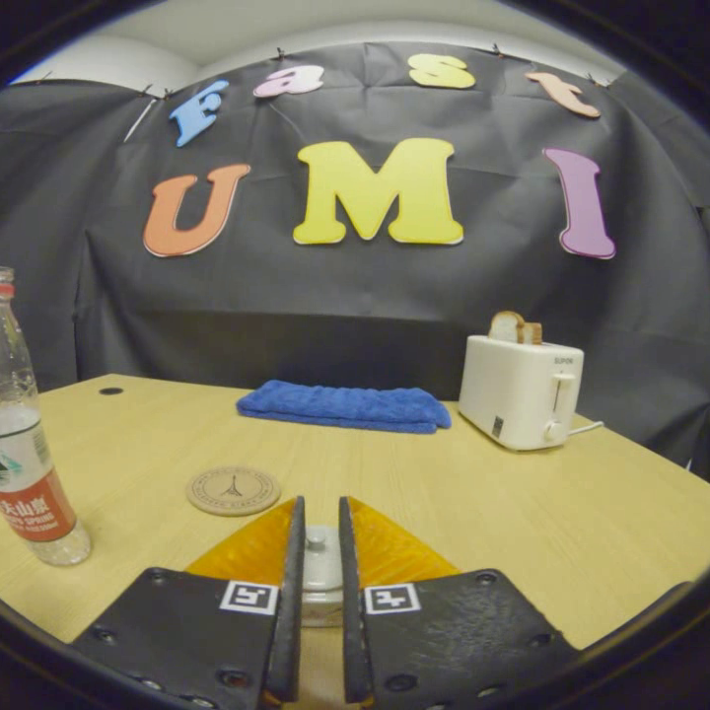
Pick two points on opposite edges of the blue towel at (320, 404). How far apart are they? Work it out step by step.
True span ≈ 36.3 cm
Endpoints: (240, 399), (447, 412)
Span in the image = sqrt((447 - 240)^2 + (412 - 399)^2) = 207 px
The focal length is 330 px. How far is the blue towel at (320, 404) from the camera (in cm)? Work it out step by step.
Depth = focal length * true span / span in the image = 330 * 36.3 / 207 = 57.9 cm
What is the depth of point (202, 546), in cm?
20.5
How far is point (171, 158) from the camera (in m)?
0.707
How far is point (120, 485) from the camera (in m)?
0.274
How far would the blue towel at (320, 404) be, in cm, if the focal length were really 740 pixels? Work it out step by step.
Depth = focal length * true span / span in the image = 740 * 36.3 / 207 = 129.8 cm
